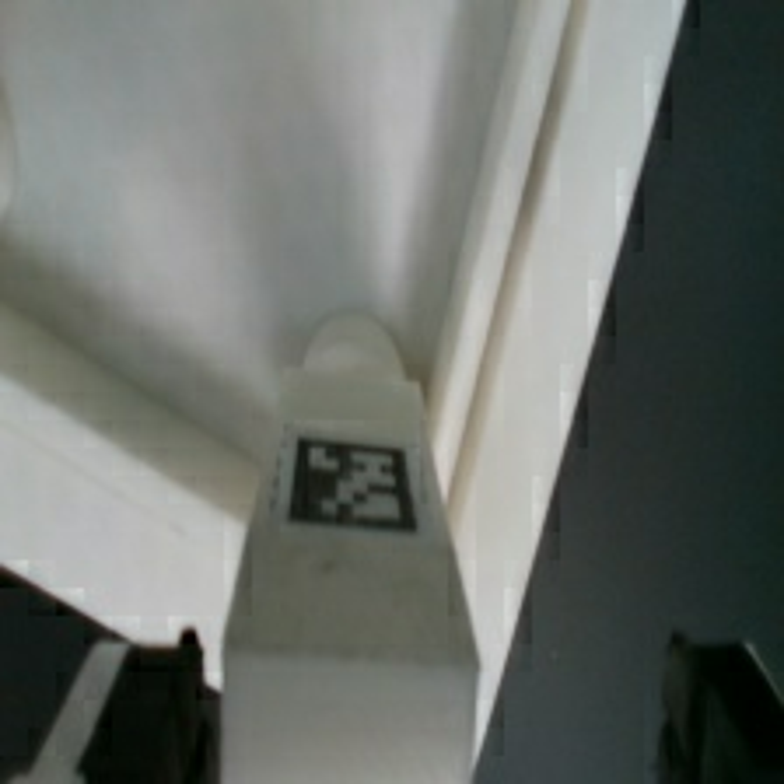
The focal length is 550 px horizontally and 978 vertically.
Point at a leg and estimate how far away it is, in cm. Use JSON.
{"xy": [348, 561], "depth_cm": 7.5}
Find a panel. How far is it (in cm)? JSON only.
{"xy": [211, 211], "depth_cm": 15.1}
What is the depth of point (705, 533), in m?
0.175
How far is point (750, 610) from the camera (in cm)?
18.0
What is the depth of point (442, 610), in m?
0.071
